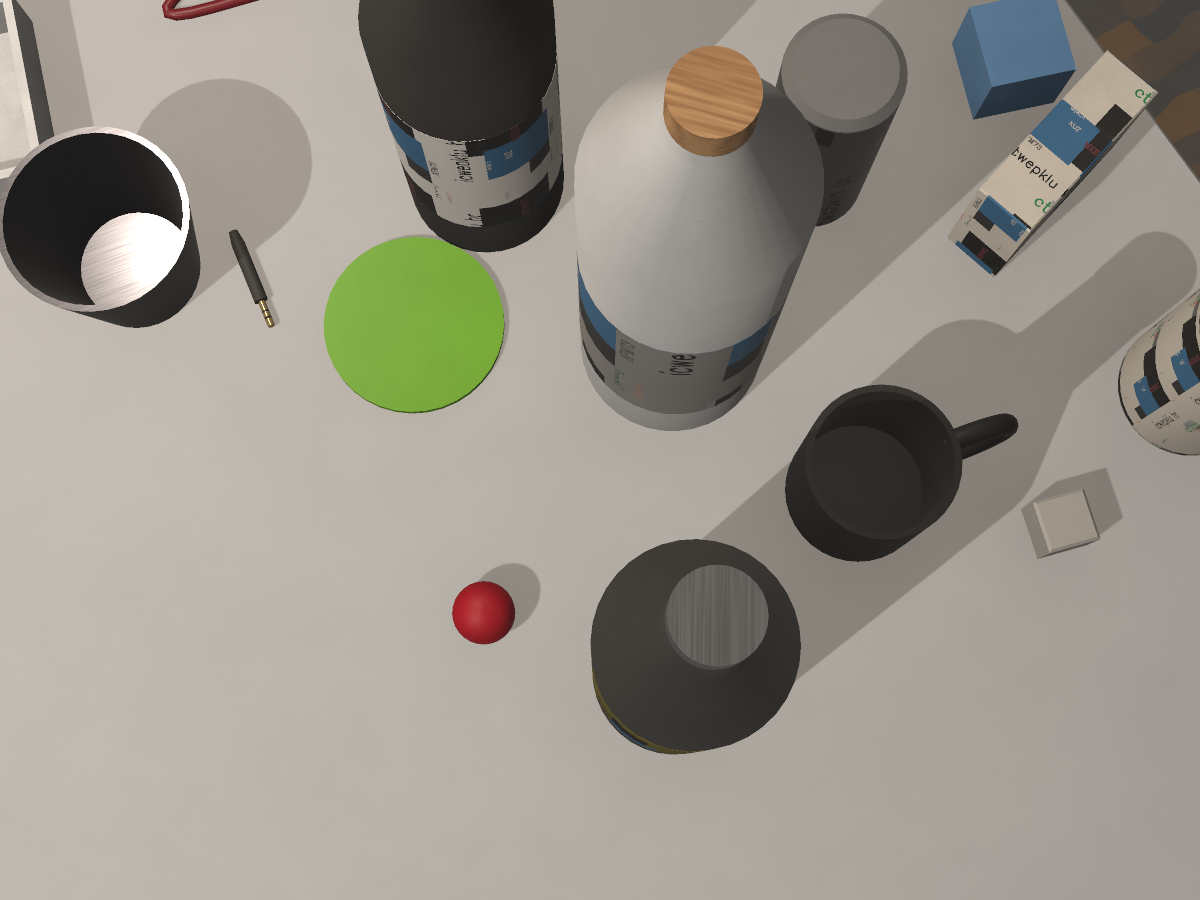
- Tell me how far it is between the bottle at x=689, y=235 and the spot at pixel x=1131, y=55. Use mm.
- Approximately 1430 millimetres.
- Is it the box at x=1051, y=163 or the bottle at x=689, y=235 that's farther from the camera?
- The box.
- Can you estimate how far the cube at x=1012, y=55 is from the box at x=1051, y=163, in mm?
- Approximately 73 millimetres.
- Based on this photo, what's the distance between the spot at pixel x=826, y=569 and the spot at pixel x=743, y=348, in mm?
- Approximately 164 millimetres.
- From the camera, how far is the cube at x=1012, y=55, in mm?
- Approximately 809 millimetres.
